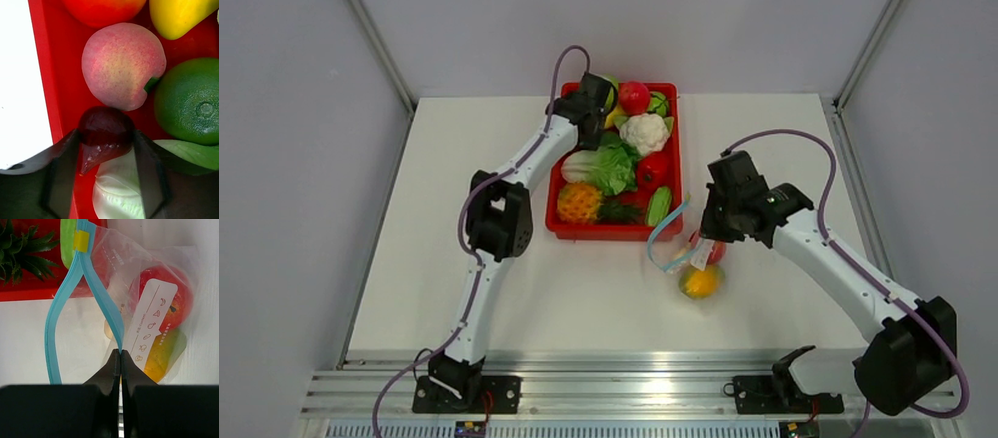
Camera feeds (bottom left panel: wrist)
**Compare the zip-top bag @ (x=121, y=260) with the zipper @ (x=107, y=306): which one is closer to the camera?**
the zipper

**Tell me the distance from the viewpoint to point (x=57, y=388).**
approximately 35 millimeters

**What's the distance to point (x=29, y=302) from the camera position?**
approximately 338 millimeters

